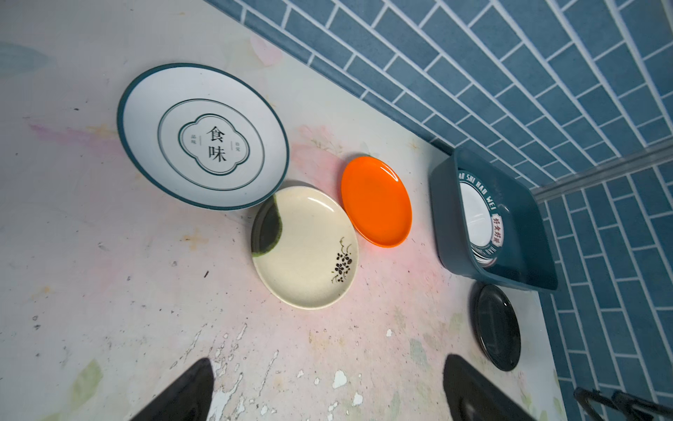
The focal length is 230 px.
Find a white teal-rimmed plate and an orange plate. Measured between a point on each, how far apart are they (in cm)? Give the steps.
White teal-rimmed plate: at (202, 133), depth ≈ 29.2 cm
Orange plate: at (377, 205), depth ≈ 40.7 cm
Offset in the image plane ≈ 25.2 cm
Depth offset = 40.7 − 29.2 = 11.5 cm
Distance = √(offset in the image plane² + depth offset²) = √(25.2² + 11.5²) = 27.7 cm
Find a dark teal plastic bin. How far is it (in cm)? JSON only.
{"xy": [522, 269], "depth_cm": 58.4}
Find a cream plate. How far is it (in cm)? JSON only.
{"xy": [305, 240], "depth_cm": 32.2}
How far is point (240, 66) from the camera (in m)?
0.348
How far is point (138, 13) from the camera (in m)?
0.295
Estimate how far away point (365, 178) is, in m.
0.404
